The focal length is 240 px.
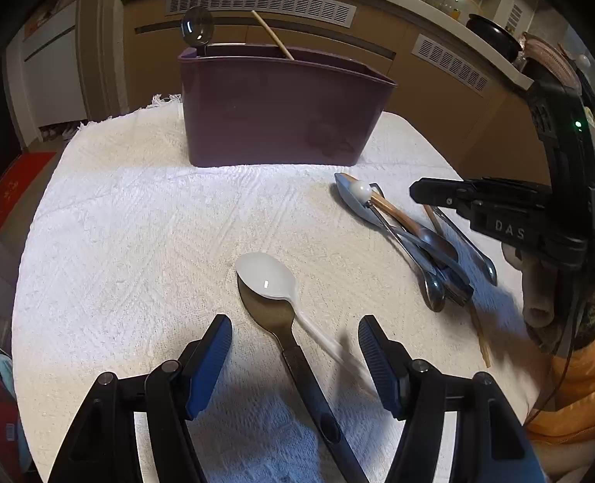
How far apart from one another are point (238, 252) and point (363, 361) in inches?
4.40

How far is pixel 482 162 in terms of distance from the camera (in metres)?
0.64

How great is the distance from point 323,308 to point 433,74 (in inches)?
31.15

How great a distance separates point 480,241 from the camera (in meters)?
0.24

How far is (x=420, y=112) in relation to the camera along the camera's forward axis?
0.64 m

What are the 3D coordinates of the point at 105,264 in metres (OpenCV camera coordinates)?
(-0.139, 0.014, 0.131)

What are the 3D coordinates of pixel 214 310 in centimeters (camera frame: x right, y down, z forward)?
(-5.1, 4.2, 13.5)

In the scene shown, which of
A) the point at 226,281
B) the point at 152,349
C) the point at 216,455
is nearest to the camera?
the point at 216,455

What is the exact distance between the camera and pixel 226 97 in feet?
0.51

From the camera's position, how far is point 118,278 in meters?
0.13

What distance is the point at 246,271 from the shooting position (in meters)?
0.15

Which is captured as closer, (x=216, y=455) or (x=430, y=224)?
(x=216, y=455)

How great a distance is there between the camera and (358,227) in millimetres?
201

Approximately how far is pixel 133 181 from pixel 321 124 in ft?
0.59

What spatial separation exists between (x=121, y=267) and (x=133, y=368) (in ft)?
0.23

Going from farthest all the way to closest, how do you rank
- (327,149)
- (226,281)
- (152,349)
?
(327,149) → (226,281) → (152,349)

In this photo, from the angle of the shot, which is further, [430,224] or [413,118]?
[413,118]

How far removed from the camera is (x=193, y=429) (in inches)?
3.57

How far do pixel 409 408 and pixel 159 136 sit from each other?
0.31 metres

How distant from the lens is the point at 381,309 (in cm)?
16.0

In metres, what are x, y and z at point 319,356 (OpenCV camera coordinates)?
(0.013, 0.070, 0.133)

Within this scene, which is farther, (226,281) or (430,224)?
(430,224)

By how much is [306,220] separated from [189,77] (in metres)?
0.15
